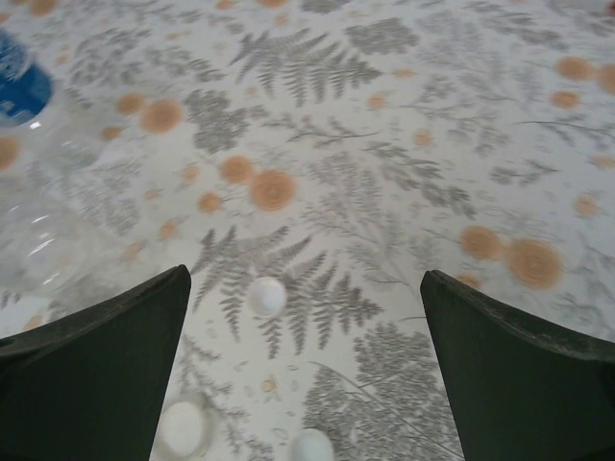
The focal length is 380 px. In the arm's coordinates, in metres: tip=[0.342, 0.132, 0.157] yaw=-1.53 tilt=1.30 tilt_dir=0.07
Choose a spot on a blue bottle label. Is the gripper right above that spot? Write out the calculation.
Blue bottle label: pixel (19, 91)
Spot straight below the gripper: (326, 335)
Offset right in the picture ≈ -0.221 m
Offset up in the picture ≈ 0.165 m
Picture right, in the arm's axes = (cos(yaw), sin(yaw)) = (cos(-1.53), sin(-1.53)) = (0.041, -0.999)
Picture up, in the arm's axes = (-sin(yaw), cos(yaw)) = (0.999, 0.041)
Move = offset right × picture right + offset up × picture up = -0.221 × (0.041, -0.999) + 0.165 × (0.999, 0.041) = (0.156, 0.228) m
Target = tip + move = (0.342, 0.132) + (0.156, 0.228) = (0.498, 0.360) m
Distance to move = √(0.156² + 0.228²) = 0.276 m
Lined up (within 0.02 m)? 0.276 ≥ 0.02, so no
